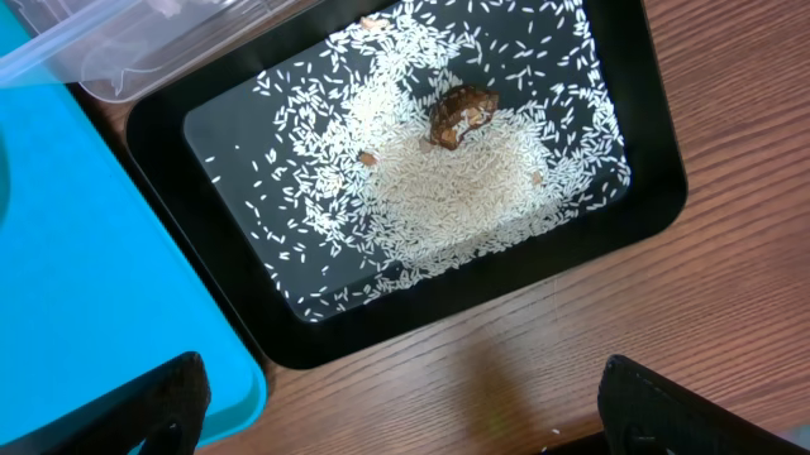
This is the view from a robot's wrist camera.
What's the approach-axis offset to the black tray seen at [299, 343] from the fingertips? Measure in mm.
154mm

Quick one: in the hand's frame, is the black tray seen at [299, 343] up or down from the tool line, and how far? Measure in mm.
down by 123mm

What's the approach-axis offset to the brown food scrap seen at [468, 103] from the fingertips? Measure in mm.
165mm

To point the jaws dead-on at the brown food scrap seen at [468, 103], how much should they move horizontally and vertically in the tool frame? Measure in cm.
right by 3.6cm, then up by 3.8cm

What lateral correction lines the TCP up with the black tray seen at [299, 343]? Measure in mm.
left by 72mm

